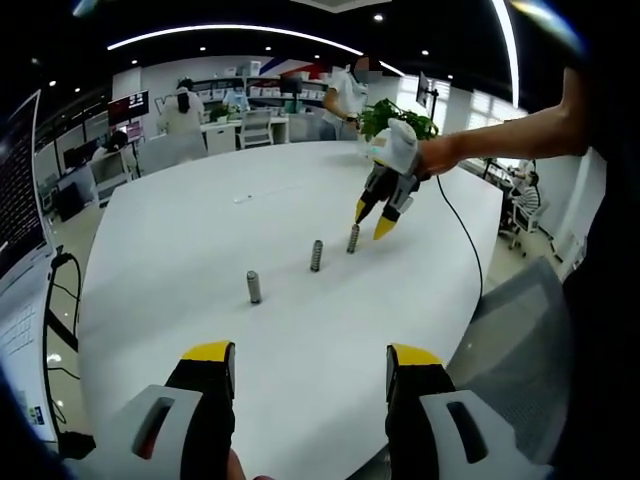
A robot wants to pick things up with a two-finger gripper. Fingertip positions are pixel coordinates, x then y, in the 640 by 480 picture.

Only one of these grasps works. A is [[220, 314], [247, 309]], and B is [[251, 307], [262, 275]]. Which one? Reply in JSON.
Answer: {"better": "B", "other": "misses"}

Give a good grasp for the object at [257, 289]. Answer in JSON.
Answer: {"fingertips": [[241, 292], [267, 287]]}

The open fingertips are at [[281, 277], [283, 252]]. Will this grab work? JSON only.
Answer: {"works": false, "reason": "misses"}

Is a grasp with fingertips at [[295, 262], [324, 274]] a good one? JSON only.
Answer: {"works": false, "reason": "misses"}

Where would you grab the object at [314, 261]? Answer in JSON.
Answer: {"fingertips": [[304, 251], [331, 261]]}

